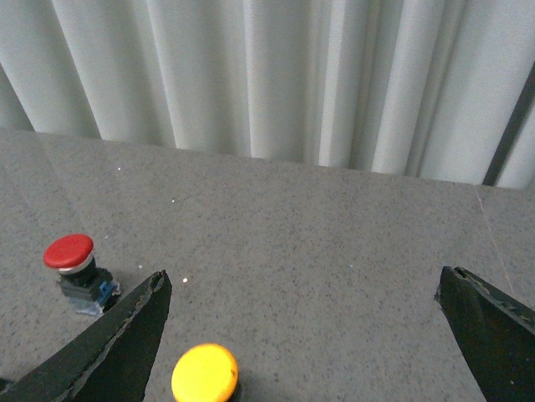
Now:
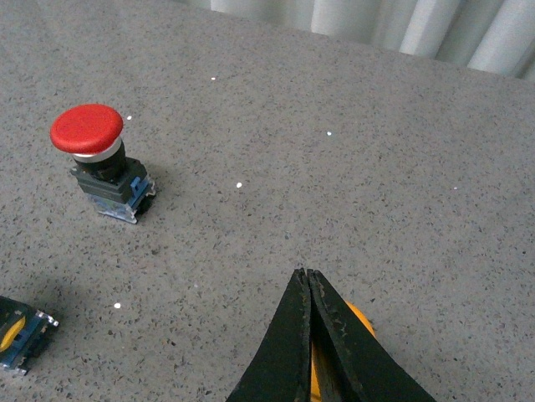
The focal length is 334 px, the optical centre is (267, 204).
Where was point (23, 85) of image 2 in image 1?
[29, 220]
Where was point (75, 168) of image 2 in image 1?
[60, 279]
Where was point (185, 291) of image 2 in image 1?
hidden
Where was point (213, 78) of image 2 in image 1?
[173, 200]
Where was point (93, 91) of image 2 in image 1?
[80, 219]
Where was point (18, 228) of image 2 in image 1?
[13, 330]
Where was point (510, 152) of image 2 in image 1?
[395, 233]
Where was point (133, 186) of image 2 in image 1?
[101, 288]
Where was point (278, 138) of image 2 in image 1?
[218, 242]
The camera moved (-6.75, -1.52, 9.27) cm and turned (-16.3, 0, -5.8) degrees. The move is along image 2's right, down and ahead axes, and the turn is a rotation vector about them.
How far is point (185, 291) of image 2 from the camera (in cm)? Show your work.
In image 1: hidden, so can't triangulate
Depth by eye ≈ 21.3 cm
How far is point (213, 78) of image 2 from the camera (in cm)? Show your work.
In image 1: (173, 200)
Lens distortion: small
With the camera's turn undone = (173, 200) rotated by (16.3, 0, 5.8) degrees = (174, 92)
Parallax in x = 174 - 213 = -39 px
Pixels from centre = 174 - 267 = -93 px
Depth = (focal length × move right - pixels from centre × move ahead) / parallax = (334 × (-6.75) - (-93) × 9.27) / (-39) = (-2254.5 - (-862.11)) / (-39) = -1392.39 / (-39) = 35.7 cm
